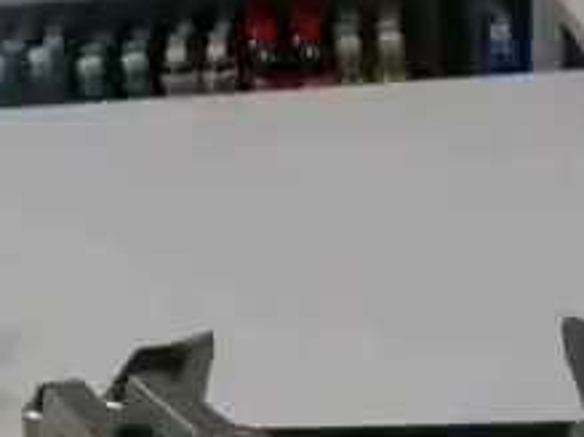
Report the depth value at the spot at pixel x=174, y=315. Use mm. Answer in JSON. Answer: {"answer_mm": 464}
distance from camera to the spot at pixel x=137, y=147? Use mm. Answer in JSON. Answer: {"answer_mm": 640}
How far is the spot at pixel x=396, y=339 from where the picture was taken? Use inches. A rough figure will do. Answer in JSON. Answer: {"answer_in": 17}
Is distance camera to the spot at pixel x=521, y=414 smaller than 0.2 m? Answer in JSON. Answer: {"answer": false}
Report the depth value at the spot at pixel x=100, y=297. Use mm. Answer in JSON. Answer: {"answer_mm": 488}
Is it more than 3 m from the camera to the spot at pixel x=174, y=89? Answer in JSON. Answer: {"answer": false}
